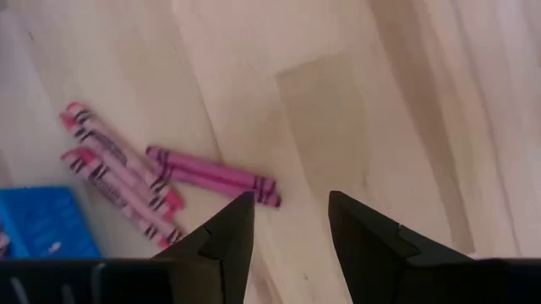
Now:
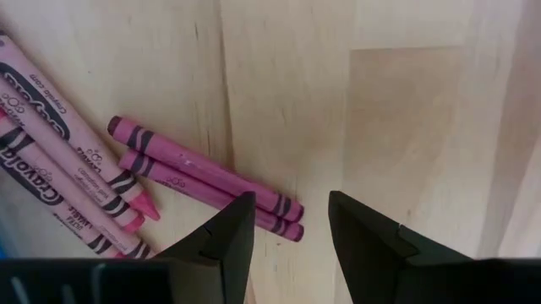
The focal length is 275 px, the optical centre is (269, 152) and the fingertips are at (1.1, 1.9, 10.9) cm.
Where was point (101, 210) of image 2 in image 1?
[148, 207]
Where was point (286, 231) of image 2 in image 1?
[267, 200]
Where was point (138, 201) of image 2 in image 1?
[168, 197]
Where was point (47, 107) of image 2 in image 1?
[115, 148]
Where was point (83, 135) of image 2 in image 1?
[133, 160]
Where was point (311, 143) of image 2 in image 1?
[269, 139]
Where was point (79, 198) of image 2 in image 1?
[135, 201]
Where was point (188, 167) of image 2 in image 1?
[195, 169]
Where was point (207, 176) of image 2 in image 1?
[207, 172]
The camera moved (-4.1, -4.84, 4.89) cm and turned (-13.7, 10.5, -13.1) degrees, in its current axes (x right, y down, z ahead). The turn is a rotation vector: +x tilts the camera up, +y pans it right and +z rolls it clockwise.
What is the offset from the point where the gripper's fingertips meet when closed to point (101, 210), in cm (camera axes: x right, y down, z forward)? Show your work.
In image 1: (148, 207)
Lens distortion: small
With the camera's turn undone = (148, 207) rotated by (13.7, -10.5, 13.1) degrees = (80, 105)
Disparity in y = 105 - 210 = -105 px
Pixels from centre = 105 - 152 = -47 px
Depth = (focal length * move down - pixels from centre * move ahead) / disparity = (275 * (-4.84) - (-47) * 4.89) / (-105) = (-1331 - (-229.83)) / (-105) = -1101.17 / (-105) = 10.5 cm
Right of the camera = (x - centre x) * depth / focal length = (101 - 269) * 10.5 / 275 = -6.4 cm
Down from the camera = (y - centre y) * depth / focal length = (210 - 152) * 10.5 / 275 = 2.2 cm
From the fingertips = (right, down, depth) - fingertips = (-6.4, 2.2, 10.5) - (1.1, 1.9, 10.9) = (-7.5, 0.3, -0.4) cm
Between the fingers? no
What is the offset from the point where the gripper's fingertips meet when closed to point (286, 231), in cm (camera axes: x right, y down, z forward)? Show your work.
In image 1: (267, 200)
Lens distortion: small
With the camera's turn undone = (267, 200) rotated by (13.7, -10.5, 13.1) degrees = (213, 127)
Disparity in y = 127 - 231 = -104 px
Pixels from centre = 127 - 152 = -25 px
Depth = (focal length * move down - pixels from centre * move ahead) / disparity = (275 * (-4.84) - (-25) * 4.89) / (-104) = (-1331 - (-122.25)) / (-104) = -1208.75 / (-104) = 11.6 cm
Right of the camera = (x - centre x) * depth / focal length = (286 - 269) * 11.6 / 275 = 0.7 cm
Down from the camera = (y - centre y) * depth / focal length = (231 - 152) * 11.6 / 275 = 3.3 cm
From the fingertips = (right, down, depth) - fingertips = (0.7, 3.3, 11.6) - (1.1, 1.9, 10.9) = (-0.4, 1.4, 0.7) cm
Between the fingers? maybe
